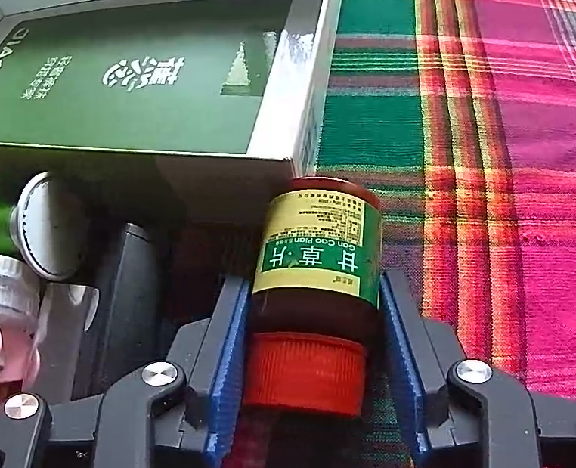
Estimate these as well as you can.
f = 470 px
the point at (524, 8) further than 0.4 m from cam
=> No.
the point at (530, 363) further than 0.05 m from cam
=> Yes.
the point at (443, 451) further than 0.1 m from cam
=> No.
